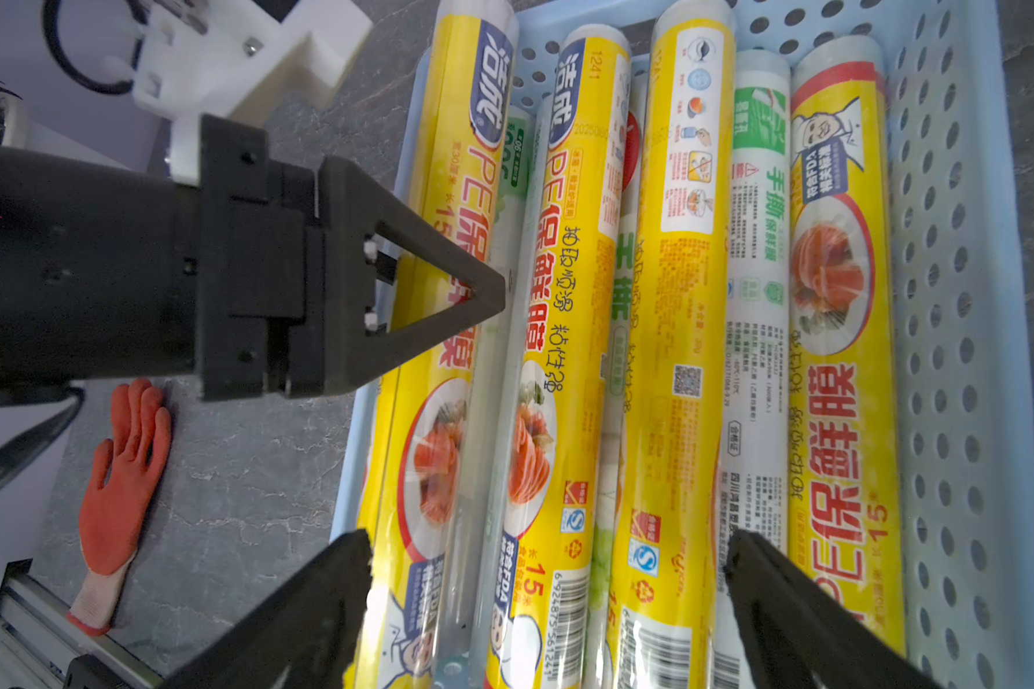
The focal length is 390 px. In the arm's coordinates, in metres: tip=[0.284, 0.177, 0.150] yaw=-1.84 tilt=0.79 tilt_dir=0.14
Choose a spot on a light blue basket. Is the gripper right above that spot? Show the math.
Light blue basket: pixel (976, 577)
Going straight down, the gripper lands at: (608, 515)
Offset right in the picture: about 0.111 m
Offset up in the picture: about -0.010 m
Picture right, in the arm's axes = (cos(yaw), sin(yaw)) = (cos(-1.84), sin(-1.84)) = (-0.266, -0.964)
Picture up, in the arm's axes = (-sin(yaw), cos(yaw)) = (0.964, -0.266)
Move = offset right * picture right + offset up * picture up = 0.111 * (-0.266, -0.964) + (-0.010) * (0.964, -0.266) = (-0.039, -0.104) m
Target = tip + move = (0.284, 0.177) + (-0.039, -0.104) = (0.245, 0.073) m
Distance to move = sqrt((-0.039)^2 + (-0.104)^2) = 0.111 m
Lined up (within 0.02 m)? 0.111 >= 0.02, so no
